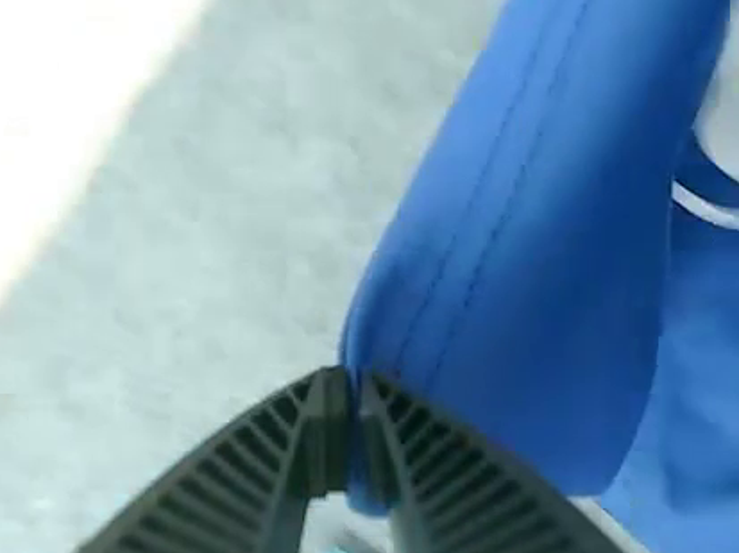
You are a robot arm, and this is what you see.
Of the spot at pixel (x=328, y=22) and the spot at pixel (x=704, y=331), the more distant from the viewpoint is the spot at pixel (x=328, y=22).
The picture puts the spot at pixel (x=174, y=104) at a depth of 43 cm.
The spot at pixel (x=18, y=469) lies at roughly 47 cm from the camera.
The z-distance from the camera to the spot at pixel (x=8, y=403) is 48 cm.
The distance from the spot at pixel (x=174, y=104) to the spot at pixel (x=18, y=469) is 22 cm.
